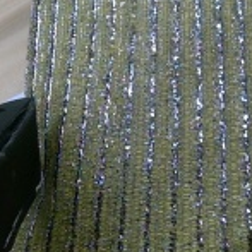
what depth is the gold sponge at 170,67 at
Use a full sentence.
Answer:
Measured from the camera, the gold sponge at 170,67 is 9.4 centimeters away.
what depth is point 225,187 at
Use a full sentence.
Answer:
Measured from the camera, point 225,187 is 8.5 centimeters away.
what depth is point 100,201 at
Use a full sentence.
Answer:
Measured from the camera, point 100,201 is 9.1 centimeters away.
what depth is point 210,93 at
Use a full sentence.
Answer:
Measured from the camera, point 210,93 is 9.1 centimeters away.
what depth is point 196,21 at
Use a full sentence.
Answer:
Measured from the camera, point 196,21 is 9.5 centimeters away.
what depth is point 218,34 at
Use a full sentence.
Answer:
Measured from the camera, point 218,34 is 9.3 centimeters away.
